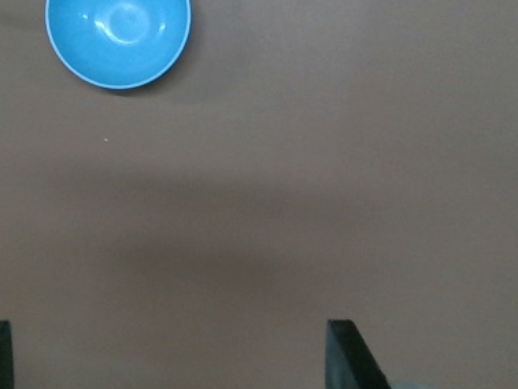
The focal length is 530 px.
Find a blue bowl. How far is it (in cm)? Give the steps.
Pixel: (119, 4)
Edge pixels: (47, 14), (189, 14)
Size in pixels = 189 - 47 = 142 px
Actual size ≈ 13.3 cm
Depth = focal length * actual size / size in pixels = 530 * 13.3 / 142 = 49.6 cm
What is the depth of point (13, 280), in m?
0.574
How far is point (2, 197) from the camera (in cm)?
56.3
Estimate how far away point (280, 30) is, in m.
0.528
